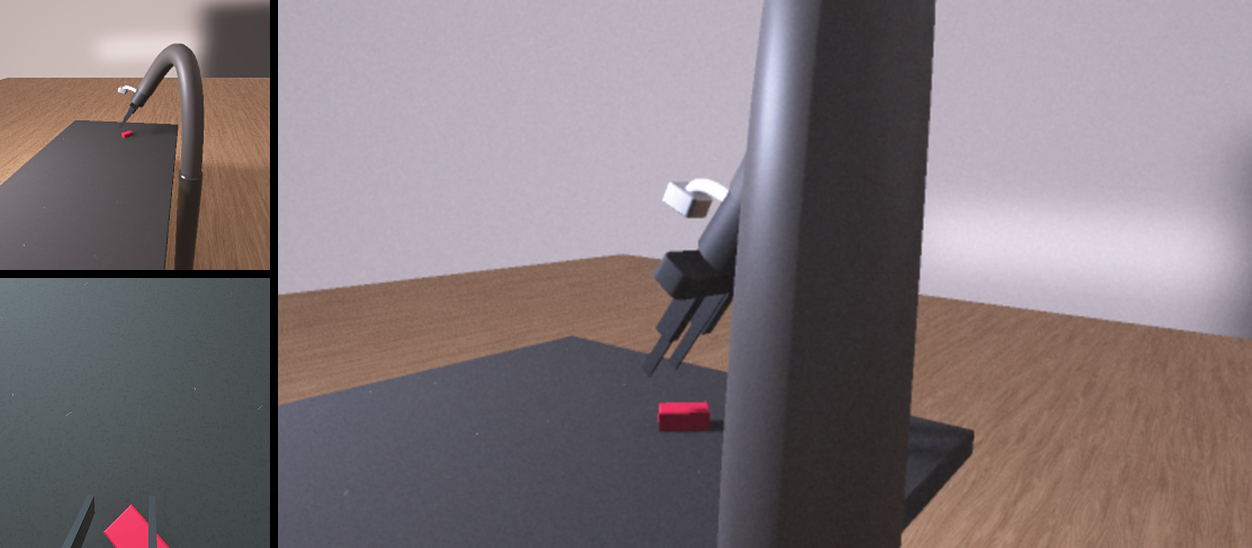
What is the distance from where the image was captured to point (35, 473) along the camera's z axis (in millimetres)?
233

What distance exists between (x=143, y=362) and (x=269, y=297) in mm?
198

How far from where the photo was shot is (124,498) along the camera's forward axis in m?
0.216

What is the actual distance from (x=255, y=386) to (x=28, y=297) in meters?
0.324

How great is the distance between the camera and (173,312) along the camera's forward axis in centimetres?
30.6

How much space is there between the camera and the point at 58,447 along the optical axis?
0.794 ft

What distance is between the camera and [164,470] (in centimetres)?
22.2

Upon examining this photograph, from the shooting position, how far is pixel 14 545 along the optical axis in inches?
8.22

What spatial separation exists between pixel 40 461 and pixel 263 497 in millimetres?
214

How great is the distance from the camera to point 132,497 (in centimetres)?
21.5

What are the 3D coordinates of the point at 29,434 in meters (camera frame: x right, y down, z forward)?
(-0.109, 0.023, 0.251)

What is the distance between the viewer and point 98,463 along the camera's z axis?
23.1 cm

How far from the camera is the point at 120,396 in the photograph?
0.260 metres

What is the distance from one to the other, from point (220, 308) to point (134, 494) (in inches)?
10.14

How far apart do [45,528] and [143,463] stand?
10.3cm

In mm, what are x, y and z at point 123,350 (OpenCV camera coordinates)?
(-15, -76, 286)

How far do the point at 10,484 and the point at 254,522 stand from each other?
226 millimetres

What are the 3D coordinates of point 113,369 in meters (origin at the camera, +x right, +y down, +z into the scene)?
(-0.025, -0.051, 0.276)
